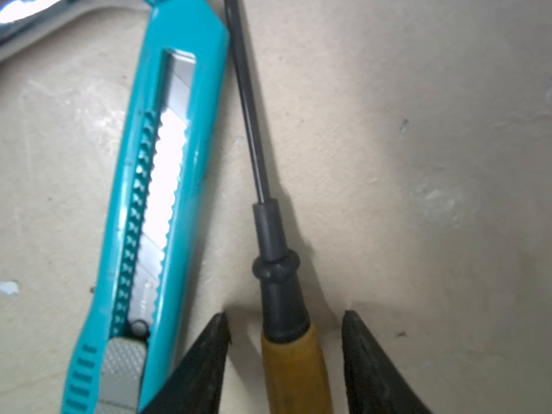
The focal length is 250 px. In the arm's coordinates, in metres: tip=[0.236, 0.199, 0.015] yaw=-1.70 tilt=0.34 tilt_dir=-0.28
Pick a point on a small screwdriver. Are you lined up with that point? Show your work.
Small screwdriver: at (293, 360)
Going straight down, the gripper lands at: (282, 330)
Error right in the picture ~ 0.003 m
Error up in the picture ~ -0.001 m
Picture right, in the arm's axes = (cos(yaw), sin(yaw)) = (cos(-1.70), sin(-1.70)) = (-0.129, -0.992)
Picture up, in the arm's axes = (-sin(yaw), cos(yaw)) = (0.992, -0.129)
Move = error right * picture right + error up * picture up = 0.003 * (-0.129, -0.992) + (-0.001) * (0.992, -0.129) = (-0.001, -0.003) m
Target = tip + move = (0.236, 0.199) + (-0.001, -0.003) = (0.235, 0.196) m
Length of the move = sqrt((-0.001)**2 + (-0.003)**2) = 0.003 m
Lined up (within 0.02 m)? 0.003 < 0.02, so yes
